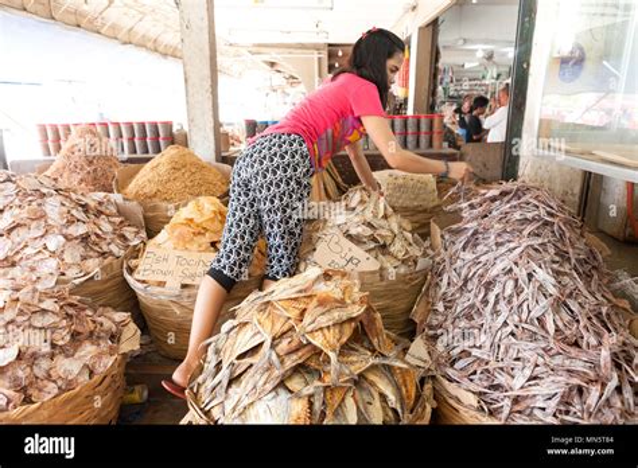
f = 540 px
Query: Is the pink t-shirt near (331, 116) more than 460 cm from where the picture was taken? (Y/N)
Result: N.
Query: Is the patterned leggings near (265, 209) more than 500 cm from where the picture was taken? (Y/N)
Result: N.
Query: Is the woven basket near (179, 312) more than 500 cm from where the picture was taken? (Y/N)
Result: N.
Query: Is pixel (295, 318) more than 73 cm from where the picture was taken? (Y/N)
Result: Y.
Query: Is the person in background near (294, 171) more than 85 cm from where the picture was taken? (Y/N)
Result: Y.
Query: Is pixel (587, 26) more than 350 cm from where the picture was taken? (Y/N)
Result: N.
